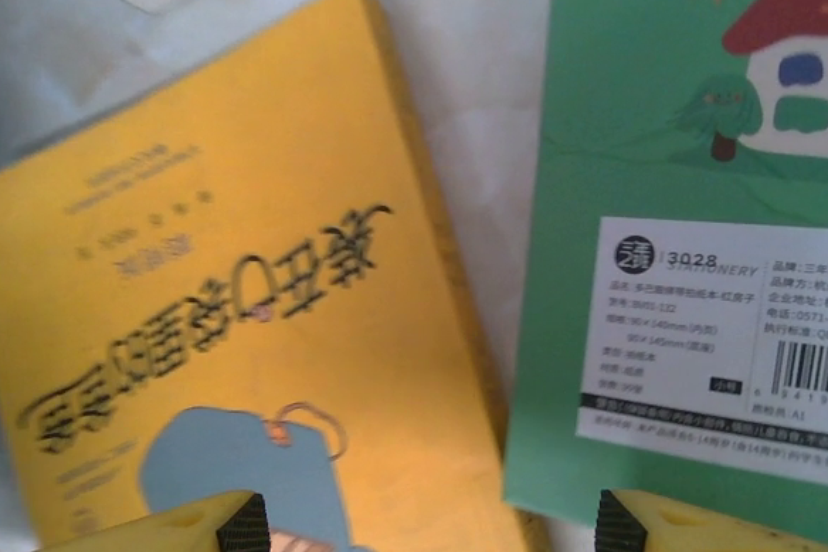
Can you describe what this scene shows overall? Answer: A yellow book with dark Chinese lettering and a blue shape on its cover lies at an angle on a pale surface. To its right is a green item with a white printed label and a drawing of a house and a tree. Two yellow and black gripper fingers reach in from the bottom of the view.
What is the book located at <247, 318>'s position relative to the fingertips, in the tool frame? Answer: Left 45 millimetres, up 11 millimetres and forward 53 millimetres
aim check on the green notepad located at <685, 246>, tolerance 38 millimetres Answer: No
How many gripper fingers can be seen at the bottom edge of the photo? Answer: Two gripper fingers.
